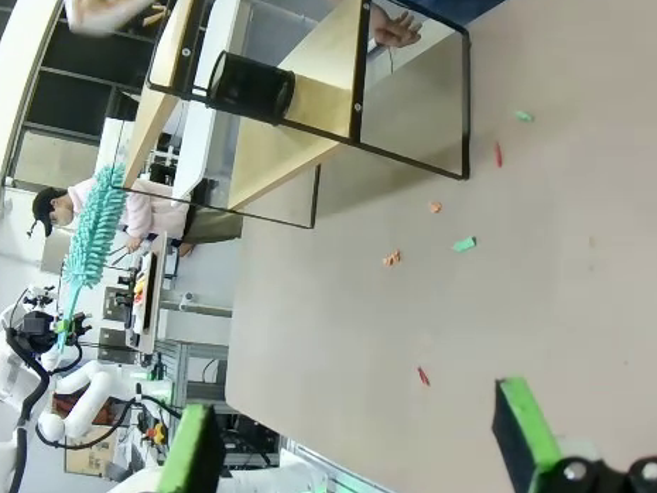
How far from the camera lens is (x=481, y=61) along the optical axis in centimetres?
55.8

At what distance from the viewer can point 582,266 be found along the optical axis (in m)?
0.41

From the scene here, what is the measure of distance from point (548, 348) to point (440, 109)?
319mm

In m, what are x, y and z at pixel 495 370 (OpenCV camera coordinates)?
(0.166, 0.123, 0.485)

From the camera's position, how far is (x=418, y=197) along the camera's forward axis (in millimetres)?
638

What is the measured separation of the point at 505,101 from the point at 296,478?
2.741 ft

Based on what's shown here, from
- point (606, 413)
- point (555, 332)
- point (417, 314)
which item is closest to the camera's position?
point (606, 413)

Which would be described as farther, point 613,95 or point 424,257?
point 424,257

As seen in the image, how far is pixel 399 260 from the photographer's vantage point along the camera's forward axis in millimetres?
663

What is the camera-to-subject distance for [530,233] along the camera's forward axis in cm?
47.1

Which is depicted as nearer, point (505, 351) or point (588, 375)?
point (588, 375)

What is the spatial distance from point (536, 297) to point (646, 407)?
161mm

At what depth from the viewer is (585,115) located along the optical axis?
1.378 feet

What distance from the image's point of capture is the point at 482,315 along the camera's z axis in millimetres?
516

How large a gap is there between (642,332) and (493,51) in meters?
0.35

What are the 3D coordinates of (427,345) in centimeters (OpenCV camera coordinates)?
(11.5, 11.5, 58.6)

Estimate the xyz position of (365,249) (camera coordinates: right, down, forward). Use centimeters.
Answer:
(5.3, 0.4, 74.3)

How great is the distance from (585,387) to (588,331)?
0.05 meters

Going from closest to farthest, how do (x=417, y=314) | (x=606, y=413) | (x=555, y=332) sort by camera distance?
(x=606, y=413)
(x=555, y=332)
(x=417, y=314)

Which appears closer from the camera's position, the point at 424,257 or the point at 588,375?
the point at 588,375

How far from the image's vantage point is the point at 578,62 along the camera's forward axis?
1.407 feet

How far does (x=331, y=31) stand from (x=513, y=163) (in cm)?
23.7

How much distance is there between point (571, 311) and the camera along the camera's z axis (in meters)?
0.41
